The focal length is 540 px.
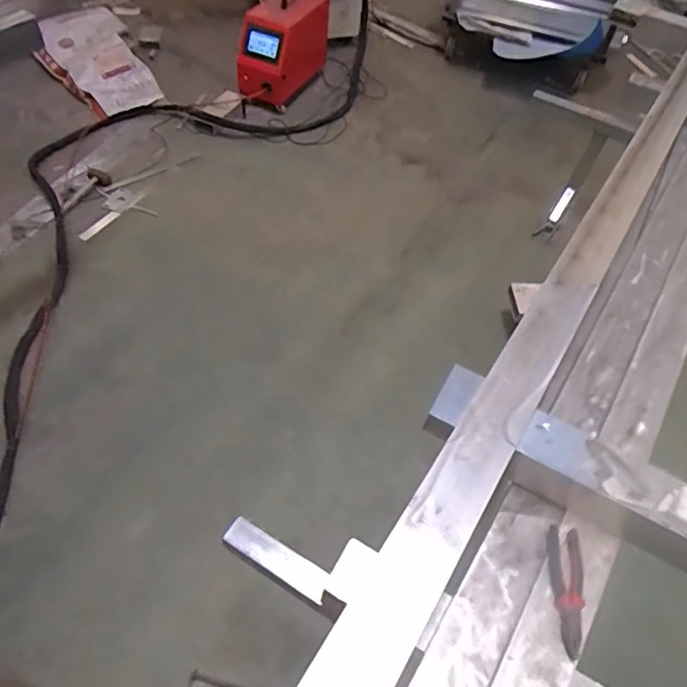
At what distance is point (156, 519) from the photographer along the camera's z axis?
1535mm

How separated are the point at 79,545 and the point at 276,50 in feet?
7.377

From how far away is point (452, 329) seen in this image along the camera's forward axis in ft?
6.358

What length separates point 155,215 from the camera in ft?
7.369

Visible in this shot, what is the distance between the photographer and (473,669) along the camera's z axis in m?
0.814

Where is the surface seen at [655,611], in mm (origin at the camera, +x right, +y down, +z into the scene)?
(856, 735, 1493)

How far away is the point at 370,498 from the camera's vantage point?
1.540 metres

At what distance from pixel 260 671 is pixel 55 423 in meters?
0.944

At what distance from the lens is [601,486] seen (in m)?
0.908

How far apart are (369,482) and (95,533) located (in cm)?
76.6

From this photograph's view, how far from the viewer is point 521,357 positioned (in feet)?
3.377

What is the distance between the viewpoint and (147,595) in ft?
4.667

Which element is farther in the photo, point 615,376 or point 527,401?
point 615,376

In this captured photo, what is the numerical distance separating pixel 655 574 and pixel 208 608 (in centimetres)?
122.0

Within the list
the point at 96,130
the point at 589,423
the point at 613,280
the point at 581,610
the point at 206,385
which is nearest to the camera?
the point at 581,610

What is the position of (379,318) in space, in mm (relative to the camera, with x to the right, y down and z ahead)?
(128, -90, 1943)

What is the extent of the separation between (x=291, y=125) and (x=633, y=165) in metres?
1.766

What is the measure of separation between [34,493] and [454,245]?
179.7 cm

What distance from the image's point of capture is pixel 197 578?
146.0 centimetres

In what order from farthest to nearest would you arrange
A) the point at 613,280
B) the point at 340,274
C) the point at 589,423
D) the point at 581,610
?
1. the point at 340,274
2. the point at 613,280
3. the point at 589,423
4. the point at 581,610

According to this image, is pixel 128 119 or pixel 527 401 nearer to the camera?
pixel 527 401

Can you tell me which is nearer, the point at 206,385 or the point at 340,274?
the point at 206,385

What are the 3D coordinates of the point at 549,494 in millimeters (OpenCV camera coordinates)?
(377, 277, 996)
